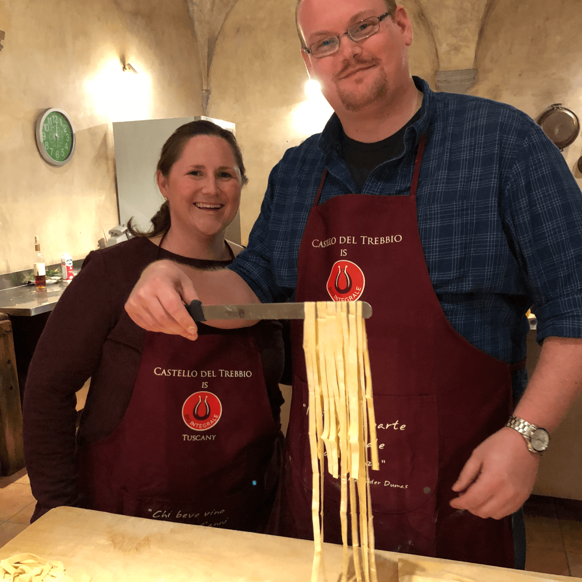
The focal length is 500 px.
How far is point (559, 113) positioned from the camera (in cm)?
545

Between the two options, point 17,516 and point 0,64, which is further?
point 0,64

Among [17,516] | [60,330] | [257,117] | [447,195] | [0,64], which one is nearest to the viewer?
[447,195]

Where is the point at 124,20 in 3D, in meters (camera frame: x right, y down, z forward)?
(-1.62, -2.64, 4.87)

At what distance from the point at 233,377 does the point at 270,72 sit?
612cm

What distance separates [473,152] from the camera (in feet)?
3.42

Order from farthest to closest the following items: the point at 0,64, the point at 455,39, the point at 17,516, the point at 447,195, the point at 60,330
the point at 455,39 > the point at 0,64 > the point at 17,516 > the point at 60,330 > the point at 447,195

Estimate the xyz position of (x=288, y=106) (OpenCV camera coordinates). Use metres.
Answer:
(-0.03, -2.41, 6.54)

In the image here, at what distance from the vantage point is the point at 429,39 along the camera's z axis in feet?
19.4

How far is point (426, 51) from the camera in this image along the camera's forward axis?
234 inches

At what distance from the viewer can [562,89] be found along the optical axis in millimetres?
5492

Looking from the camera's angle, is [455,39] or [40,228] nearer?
[40,228]

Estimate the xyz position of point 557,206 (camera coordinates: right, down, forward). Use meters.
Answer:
(0.50, -0.16, 0.94)

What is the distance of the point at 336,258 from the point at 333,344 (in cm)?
32

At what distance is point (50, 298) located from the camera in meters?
3.33

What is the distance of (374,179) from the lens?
3.71 ft

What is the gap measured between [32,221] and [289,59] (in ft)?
13.5

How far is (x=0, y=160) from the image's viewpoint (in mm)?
3529

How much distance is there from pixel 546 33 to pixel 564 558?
5377mm

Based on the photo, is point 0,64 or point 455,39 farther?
point 455,39

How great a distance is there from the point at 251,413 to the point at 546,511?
2238 mm

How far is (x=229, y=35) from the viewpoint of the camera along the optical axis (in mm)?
6539

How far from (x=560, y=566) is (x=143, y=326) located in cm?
233
